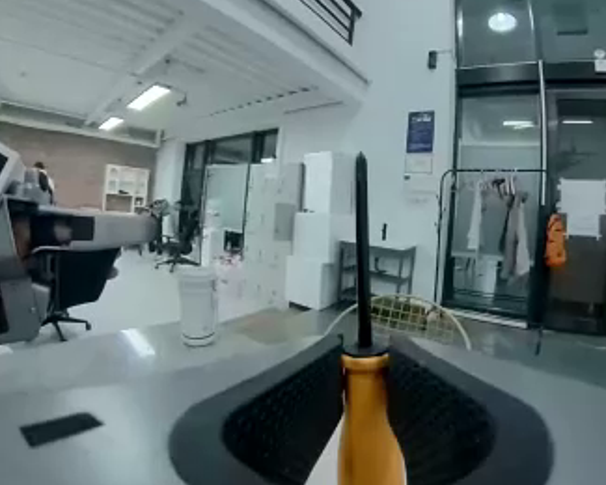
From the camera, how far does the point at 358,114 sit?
9.993 feet

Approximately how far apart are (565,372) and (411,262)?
66.68 inches

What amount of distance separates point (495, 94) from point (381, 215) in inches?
72.72

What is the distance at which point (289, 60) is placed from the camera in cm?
223.3

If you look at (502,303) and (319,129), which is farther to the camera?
(319,129)

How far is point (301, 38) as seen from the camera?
213.8cm

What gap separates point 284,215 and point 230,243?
2265 millimetres

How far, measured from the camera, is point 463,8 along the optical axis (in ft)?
7.729

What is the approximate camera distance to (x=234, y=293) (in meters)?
4.132

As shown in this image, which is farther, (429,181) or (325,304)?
(325,304)

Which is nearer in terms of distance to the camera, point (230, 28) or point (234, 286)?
point (230, 28)

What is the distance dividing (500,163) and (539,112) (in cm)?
67.8

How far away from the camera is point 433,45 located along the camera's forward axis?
2363 mm

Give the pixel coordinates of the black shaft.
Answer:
(362, 247)

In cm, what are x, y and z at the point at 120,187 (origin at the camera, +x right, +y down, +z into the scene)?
(-407.0, -108.4, 588.4)

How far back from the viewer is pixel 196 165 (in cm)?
595.8

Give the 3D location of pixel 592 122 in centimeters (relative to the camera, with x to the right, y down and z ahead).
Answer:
(269.0, -108.0, 162.1)

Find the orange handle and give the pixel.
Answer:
(370,452)

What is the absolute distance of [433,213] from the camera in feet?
8.362
